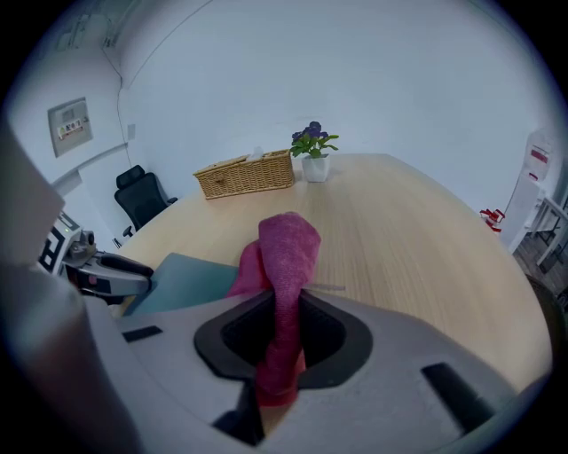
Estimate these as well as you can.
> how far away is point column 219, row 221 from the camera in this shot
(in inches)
11.2 in.
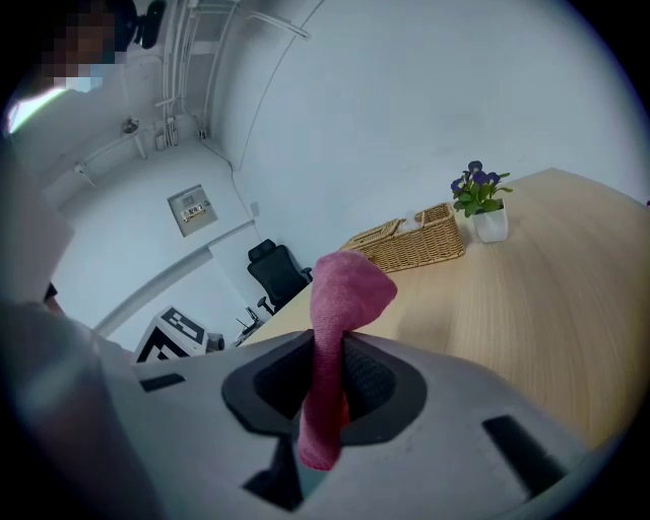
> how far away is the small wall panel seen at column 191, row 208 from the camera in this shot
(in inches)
60.2 in.
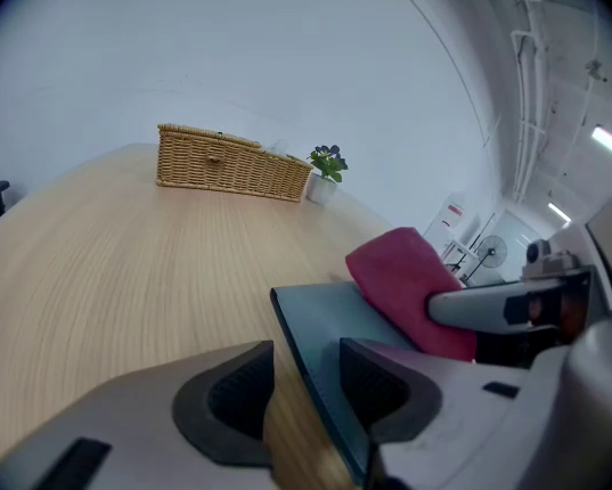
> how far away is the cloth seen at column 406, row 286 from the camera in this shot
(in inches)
5.6 in.
